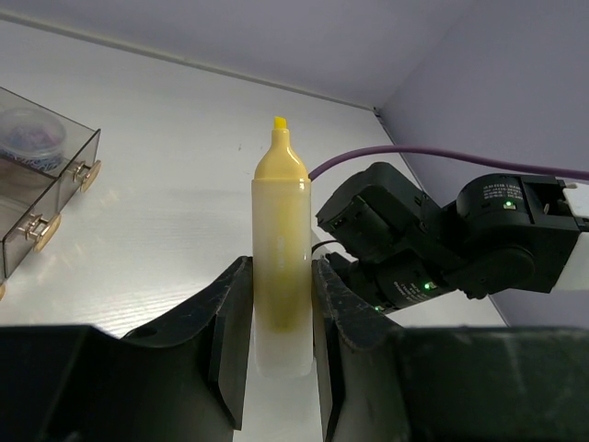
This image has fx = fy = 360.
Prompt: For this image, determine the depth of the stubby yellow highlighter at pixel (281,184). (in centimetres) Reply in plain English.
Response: The depth of the stubby yellow highlighter at pixel (281,184) is 13.5 cm.

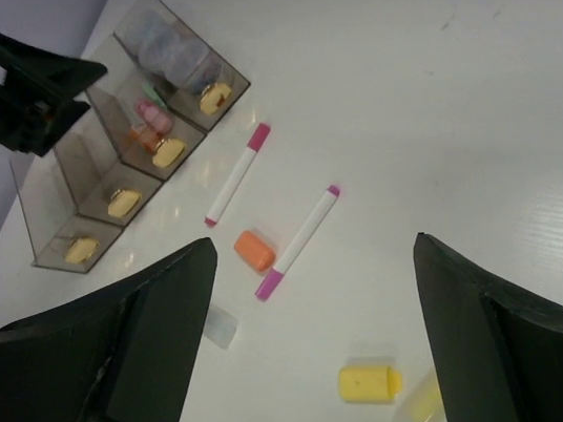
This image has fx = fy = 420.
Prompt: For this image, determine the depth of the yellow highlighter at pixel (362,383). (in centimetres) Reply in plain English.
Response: The depth of the yellow highlighter at pixel (362,383) is 29.5 cm.

